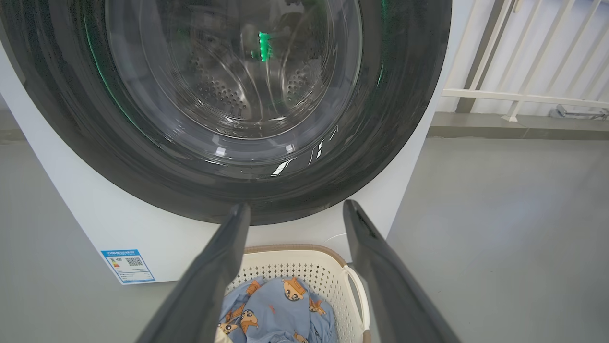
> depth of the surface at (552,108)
approximately 1.489 m
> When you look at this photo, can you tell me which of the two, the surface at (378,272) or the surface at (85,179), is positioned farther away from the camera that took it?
the surface at (85,179)
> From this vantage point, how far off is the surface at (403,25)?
approximately 0.253 m
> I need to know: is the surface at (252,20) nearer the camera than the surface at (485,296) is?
yes
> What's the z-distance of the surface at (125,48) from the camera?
approximately 0.268 m
